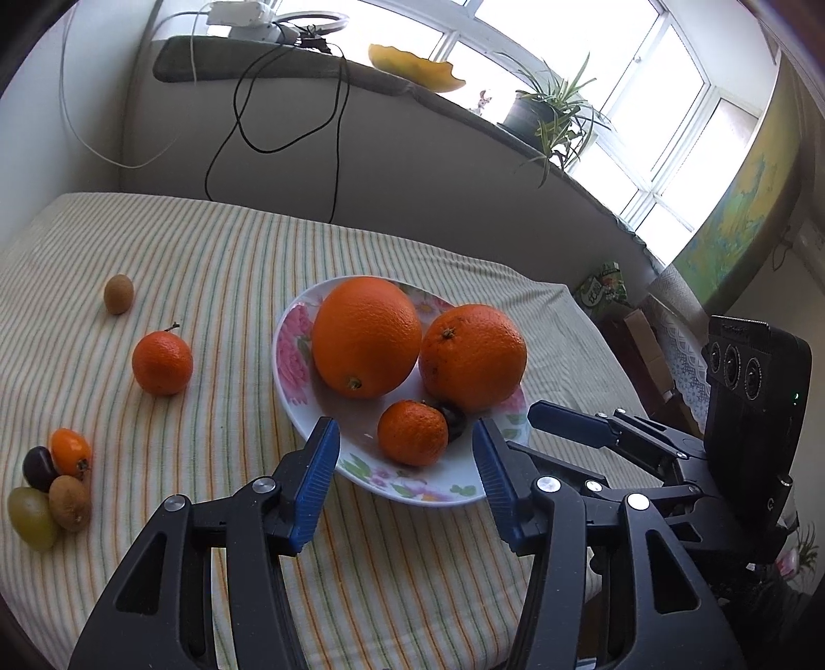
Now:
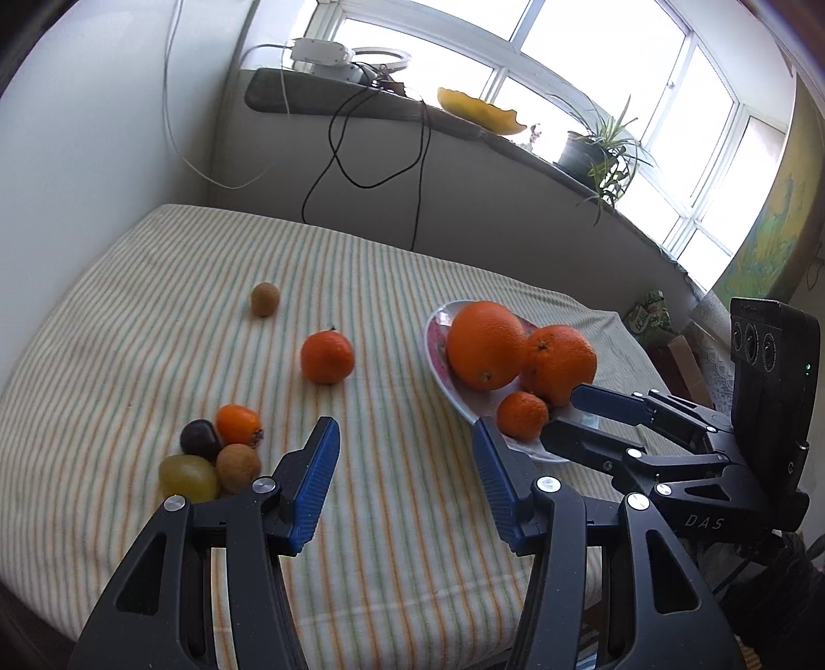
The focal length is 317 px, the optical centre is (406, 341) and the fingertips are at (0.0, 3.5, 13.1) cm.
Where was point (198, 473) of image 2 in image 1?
[36, 509]
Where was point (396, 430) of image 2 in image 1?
[238, 454]
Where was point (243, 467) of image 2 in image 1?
[64, 504]
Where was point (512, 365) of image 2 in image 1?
[392, 365]
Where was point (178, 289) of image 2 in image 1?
[48, 290]
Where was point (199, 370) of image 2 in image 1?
[48, 386]
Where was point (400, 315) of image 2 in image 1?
[273, 299]
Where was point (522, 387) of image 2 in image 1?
[423, 389]
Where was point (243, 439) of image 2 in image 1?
[70, 469]
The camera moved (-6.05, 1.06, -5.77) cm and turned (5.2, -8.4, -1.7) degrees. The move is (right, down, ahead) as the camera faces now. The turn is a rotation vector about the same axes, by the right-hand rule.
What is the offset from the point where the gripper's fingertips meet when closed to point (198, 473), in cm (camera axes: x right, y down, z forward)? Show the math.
Same point in image 1: (36, 509)
Lens distortion: too large to triangulate
Depth by eye ≈ 11.5 cm
Right of the camera ≈ -9.7 cm
Down from the camera ≈ 6.2 cm
From the fingertips = (right, down, depth) - fingertips = (-9.7, 6.2, 11.5) - (0.0, 3.5, 13.1) = (-9.7, 2.7, -1.6) cm
Between the fingers? no
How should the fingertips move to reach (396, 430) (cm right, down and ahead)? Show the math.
Same point in image 1: (238, 454)
Lens distortion: too large to triangulate
Depth by eye ≈ 20.3 cm
Right of the camera = (x - centre x) × depth / focal length = (396 - 406) × 20.3 / 317 = -0.6 cm
Down from the camera = (y - centre y) × depth / focal length = (430 - 341) × 20.3 / 317 = 5.7 cm
From the fingertips = (right, down, depth) - fingertips = (-0.6, 5.7, 20.3) - (0.0, 3.5, 13.1) = (-0.6, 2.2, 7.2) cm
Between the fingers? no
